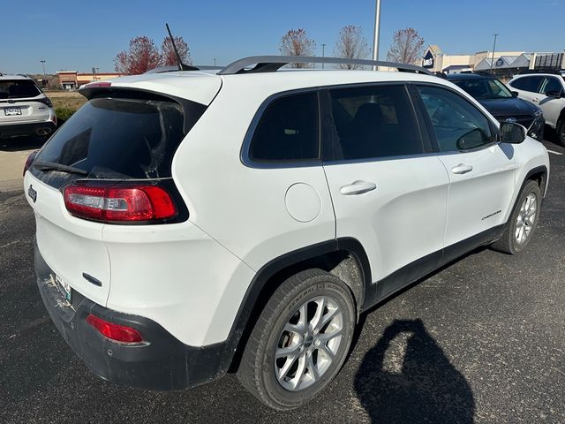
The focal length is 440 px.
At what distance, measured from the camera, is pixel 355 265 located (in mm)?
2586

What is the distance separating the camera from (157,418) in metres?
2.35

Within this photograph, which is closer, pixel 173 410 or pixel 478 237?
pixel 173 410

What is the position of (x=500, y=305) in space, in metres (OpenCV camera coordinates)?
(1.71, 0.73, 3.46)

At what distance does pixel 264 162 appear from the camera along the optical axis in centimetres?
209

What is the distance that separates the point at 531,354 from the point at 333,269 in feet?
4.69

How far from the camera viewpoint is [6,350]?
2910mm

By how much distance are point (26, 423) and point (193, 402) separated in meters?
0.86

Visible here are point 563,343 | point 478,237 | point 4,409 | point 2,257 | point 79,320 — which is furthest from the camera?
point 2,257

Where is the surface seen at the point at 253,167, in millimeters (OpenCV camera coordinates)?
(-132, -206, 2027)

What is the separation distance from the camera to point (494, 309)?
11.1 ft

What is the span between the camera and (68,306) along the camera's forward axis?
2.20 metres

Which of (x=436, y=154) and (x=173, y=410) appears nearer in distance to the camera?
(x=173, y=410)

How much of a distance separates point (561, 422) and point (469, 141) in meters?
1.99

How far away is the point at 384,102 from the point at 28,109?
9.65 m

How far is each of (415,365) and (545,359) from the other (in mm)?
835

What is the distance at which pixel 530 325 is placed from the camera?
3.17 metres

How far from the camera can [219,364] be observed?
2.05 metres

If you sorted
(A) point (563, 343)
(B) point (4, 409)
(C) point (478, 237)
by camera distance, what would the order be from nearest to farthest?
(B) point (4, 409)
(A) point (563, 343)
(C) point (478, 237)

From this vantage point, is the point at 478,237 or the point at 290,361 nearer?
the point at 290,361

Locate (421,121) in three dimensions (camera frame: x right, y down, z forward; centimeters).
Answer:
(95, -62, 300)

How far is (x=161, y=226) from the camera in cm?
177

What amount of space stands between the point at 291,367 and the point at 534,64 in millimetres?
56609
